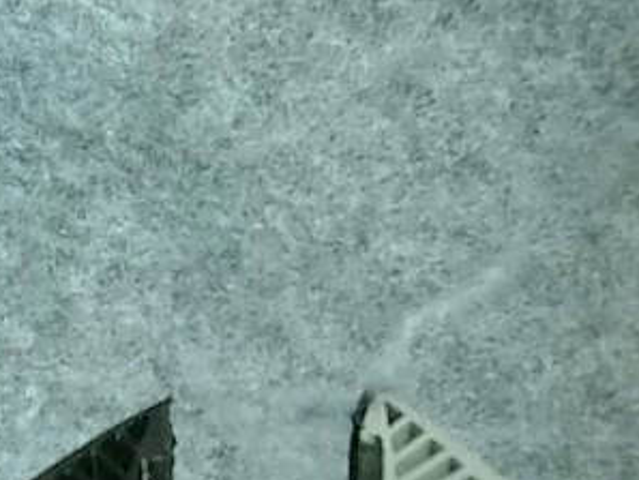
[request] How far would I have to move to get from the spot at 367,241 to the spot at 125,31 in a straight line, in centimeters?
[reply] About 5.2 centimeters, straight-line.
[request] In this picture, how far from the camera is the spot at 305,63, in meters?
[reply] Somewhere near 0.160 meters.
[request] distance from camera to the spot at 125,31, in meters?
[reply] The spot at 125,31 sits about 0.157 meters away.
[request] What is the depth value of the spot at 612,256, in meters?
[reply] Close to 0.165 meters.
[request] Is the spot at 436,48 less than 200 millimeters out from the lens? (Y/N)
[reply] Y
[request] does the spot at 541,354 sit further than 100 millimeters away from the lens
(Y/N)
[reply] Y
